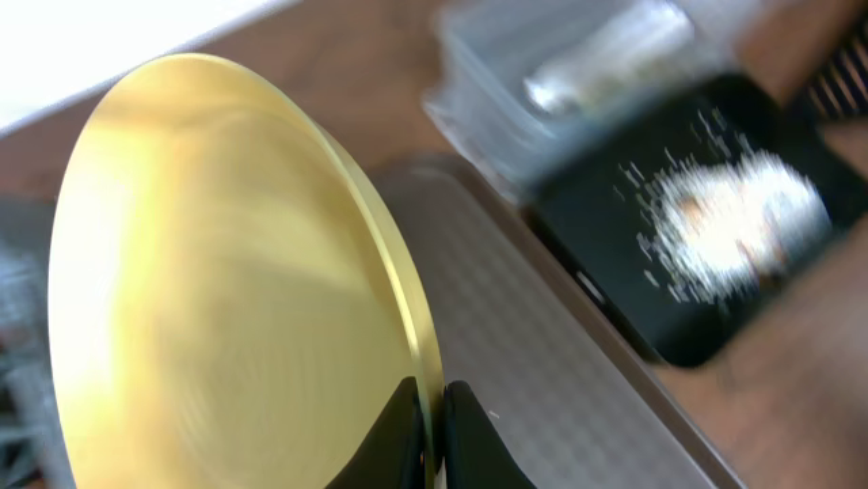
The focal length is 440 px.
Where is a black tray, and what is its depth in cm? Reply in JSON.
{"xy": [589, 223], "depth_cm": 39.2}
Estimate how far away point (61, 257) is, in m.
0.175
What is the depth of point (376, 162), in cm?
40.4
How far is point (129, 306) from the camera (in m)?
0.185
